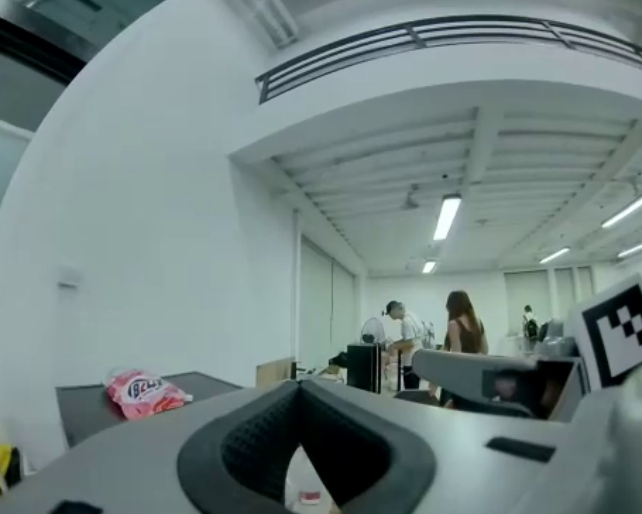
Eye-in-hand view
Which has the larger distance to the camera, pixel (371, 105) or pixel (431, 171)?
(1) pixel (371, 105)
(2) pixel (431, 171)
(2)
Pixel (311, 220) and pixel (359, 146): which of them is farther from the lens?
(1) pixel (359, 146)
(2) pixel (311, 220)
(2)
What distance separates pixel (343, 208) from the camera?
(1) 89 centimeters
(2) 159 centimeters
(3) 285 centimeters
(3)
